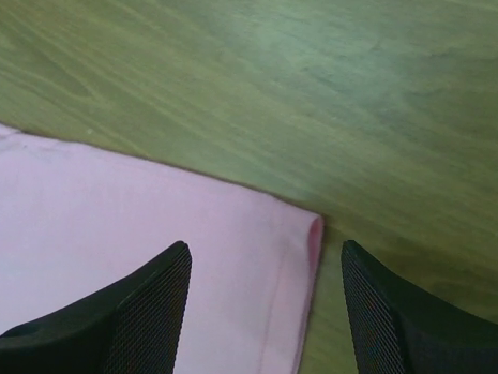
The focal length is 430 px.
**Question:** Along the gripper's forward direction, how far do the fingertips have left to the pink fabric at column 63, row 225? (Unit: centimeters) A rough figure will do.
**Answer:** 7 cm.

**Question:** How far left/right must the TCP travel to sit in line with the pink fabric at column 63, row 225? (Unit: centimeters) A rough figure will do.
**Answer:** Left: 13 cm.

